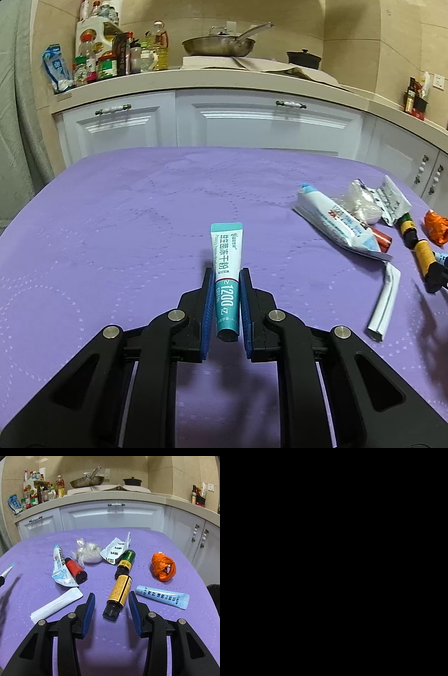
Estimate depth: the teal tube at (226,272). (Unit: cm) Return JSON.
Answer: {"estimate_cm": 12.2}
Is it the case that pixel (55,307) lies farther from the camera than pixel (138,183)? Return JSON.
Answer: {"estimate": false}
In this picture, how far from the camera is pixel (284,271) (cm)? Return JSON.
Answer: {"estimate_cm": 18.1}
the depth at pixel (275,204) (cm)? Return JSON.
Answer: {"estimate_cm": 26.3}
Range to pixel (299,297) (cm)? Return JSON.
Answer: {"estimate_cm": 15.9}
